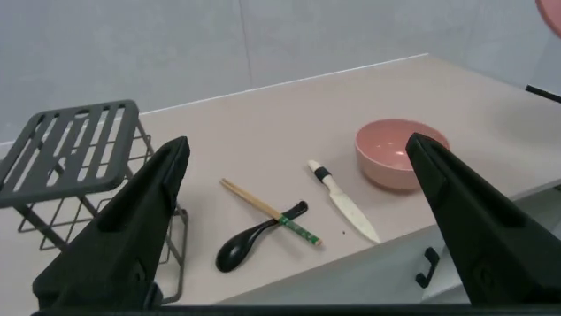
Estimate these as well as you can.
The distance between the camera and the black spoon @ (254, 238) comes out to 39.7 cm.
The distance from the camera to the white knife @ (345, 202) is 45.4 cm.
Judging by eye, the point at (90, 250) is 7.3 cm from the camera.
Of the point at (526, 58) and the point at (485, 29), nearest the camera position is the point at (485, 29).
